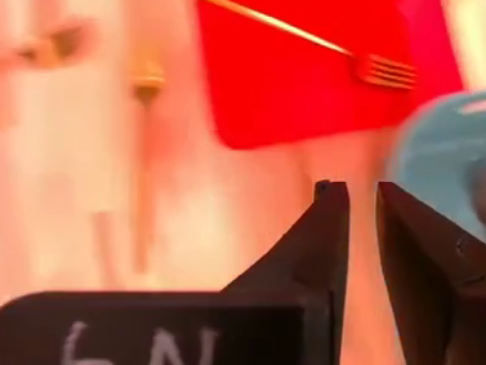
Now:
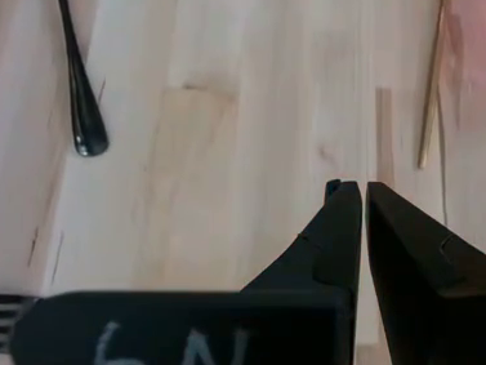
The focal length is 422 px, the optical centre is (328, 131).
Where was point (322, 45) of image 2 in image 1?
[39, 189]
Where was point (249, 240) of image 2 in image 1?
out of view
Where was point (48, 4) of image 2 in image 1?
out of view
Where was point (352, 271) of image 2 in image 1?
on the gripper
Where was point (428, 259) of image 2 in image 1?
on the gripper
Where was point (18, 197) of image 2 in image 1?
out of view
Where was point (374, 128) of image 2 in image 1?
[96, 249]
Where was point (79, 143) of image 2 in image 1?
out of view
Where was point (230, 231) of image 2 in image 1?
out of view
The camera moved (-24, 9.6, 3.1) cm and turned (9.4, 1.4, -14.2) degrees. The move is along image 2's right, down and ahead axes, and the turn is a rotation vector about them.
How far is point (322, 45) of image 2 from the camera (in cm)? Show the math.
Same point in image 1: (39, 189)
Lens distortion: small
Without the rotation = (39, 189) rotated by (-9.4, -1.4, 14.2) degrees = (2, 184)
Shift in x = 2 − 322 = -320 px
Pixels from centre = 2 − 328 = -326 px
Depth = (focal length × move right − pixels from centre × move ahead) / shift = (422 × (-24) − (-326) × 3.1) / (-320) = (-10128 − (-1010.6)) / (-320) = -9117.4 / (-320) = 28.5 cm
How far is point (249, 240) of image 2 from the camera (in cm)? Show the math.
Same point in image 1: out of view, so can't triangulate
Depth by eye ≈ 23.6 cm
